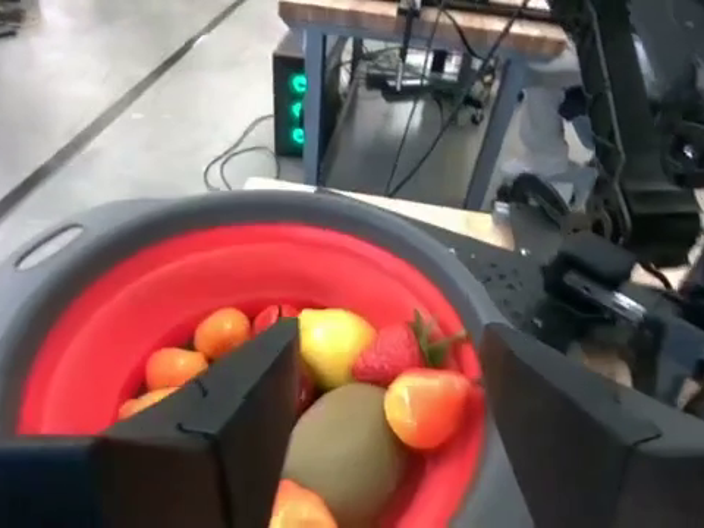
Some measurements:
The lateral shift required before the jaws line up with the kiwi is 13 millimeters left.
The yellow fruit at pixel x=338, y=335 is located 123 millimeters from the end effector's fingertips.
Looking down the gripper's axis, the fingertips are behind the kiwi by 46 millimeters.
